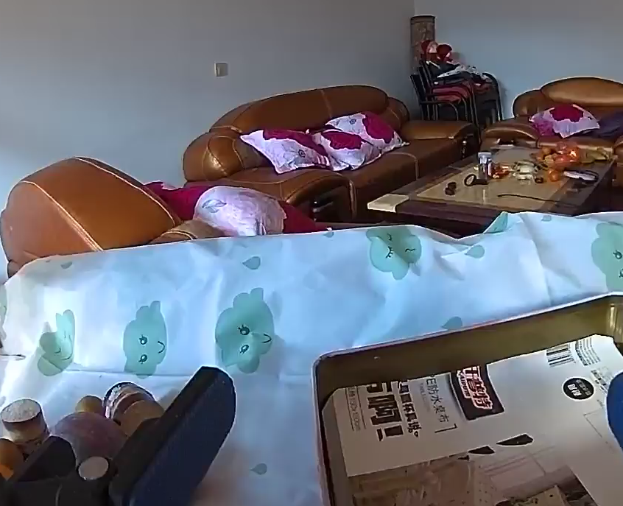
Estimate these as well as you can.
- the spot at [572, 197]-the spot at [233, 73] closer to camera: the spot at [572, 197]
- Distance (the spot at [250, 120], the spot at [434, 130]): 1.55 metres
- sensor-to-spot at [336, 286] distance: 0.32 metres
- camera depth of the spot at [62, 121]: 2.09 metres
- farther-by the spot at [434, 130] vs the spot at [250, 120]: 0.70 metres
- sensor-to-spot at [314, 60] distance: 3.35 metres
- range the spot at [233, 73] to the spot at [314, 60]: 0.81 metres
